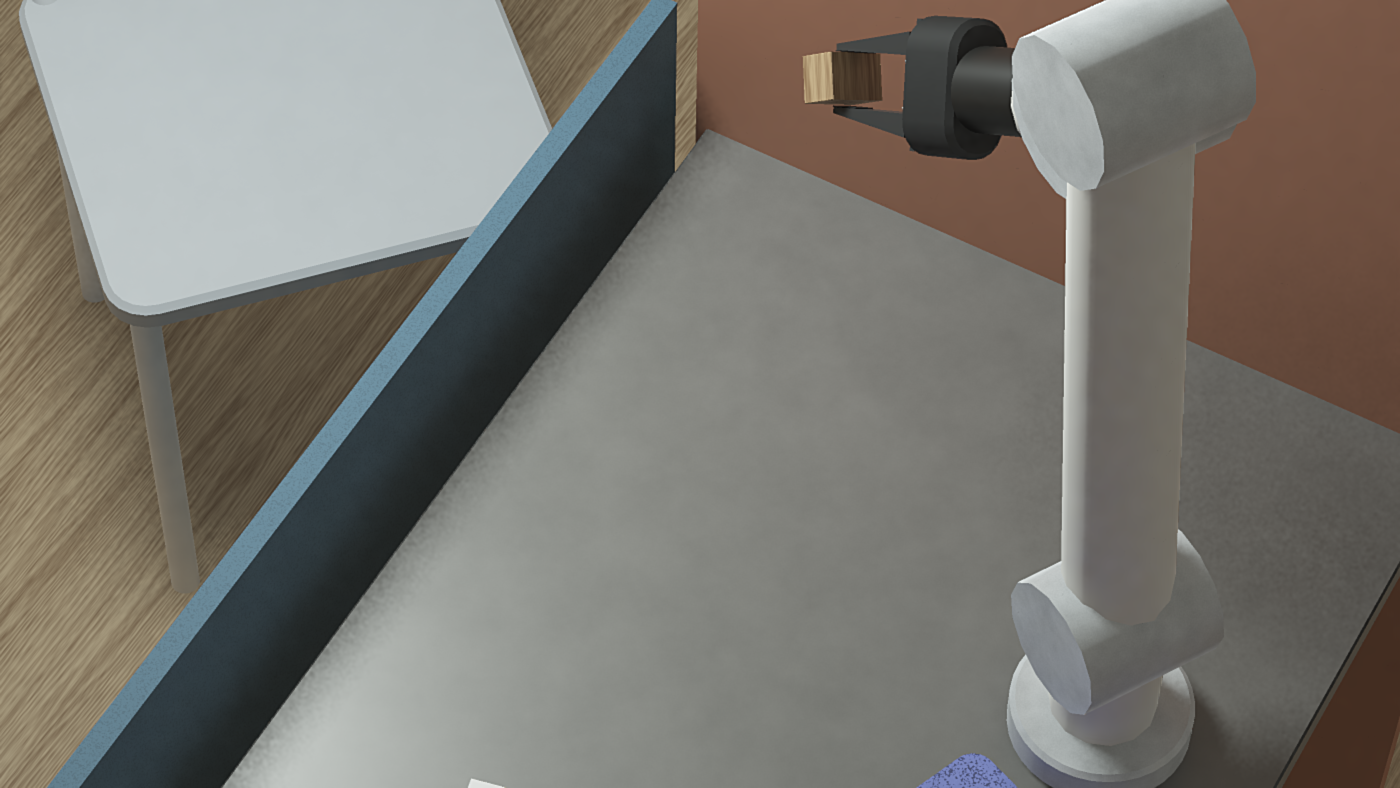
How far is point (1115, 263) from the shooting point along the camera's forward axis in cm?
268.5

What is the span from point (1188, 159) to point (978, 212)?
726mm

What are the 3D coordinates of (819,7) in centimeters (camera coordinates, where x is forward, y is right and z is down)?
(327.5, 9.5, -30.7)

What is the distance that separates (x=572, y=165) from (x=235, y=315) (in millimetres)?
1010

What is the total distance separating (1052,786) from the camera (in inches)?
121.54

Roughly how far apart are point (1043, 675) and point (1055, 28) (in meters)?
0.62

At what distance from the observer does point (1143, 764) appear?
3065mm

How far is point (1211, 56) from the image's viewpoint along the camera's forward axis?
2.58 m

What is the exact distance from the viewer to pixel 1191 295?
10.824 ft

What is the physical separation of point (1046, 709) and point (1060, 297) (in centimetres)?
42.1

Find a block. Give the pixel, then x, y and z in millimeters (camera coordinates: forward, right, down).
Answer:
(842, 78), at (3033, 105, -232)

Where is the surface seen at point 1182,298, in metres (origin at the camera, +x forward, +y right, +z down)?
(2.735, 0.320, -0.063)

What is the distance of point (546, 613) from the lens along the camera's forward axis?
317.9 centimetres

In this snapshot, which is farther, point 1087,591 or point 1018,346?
point 1018,346

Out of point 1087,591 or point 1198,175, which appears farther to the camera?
point 1198,175

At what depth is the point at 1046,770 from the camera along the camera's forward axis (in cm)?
307.6

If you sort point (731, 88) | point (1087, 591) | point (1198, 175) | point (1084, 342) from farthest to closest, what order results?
point (731, 88)
point (1198, 175)
point (1087, 591)
point (1084, 342)

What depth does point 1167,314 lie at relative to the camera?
8.954 feet
